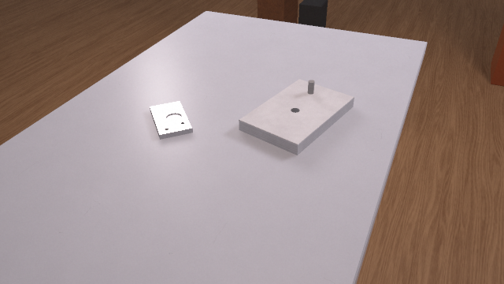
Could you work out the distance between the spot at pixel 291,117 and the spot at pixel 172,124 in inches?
~7.2 in.

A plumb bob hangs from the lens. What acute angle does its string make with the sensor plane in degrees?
~35°.

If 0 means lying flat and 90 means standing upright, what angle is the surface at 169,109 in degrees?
~1°.

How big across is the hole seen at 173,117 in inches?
~1.0 in.

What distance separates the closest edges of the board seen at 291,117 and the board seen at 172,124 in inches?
~2.8 in.

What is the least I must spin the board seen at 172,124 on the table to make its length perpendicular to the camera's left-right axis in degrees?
~20°.

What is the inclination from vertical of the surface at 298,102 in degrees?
~90°.

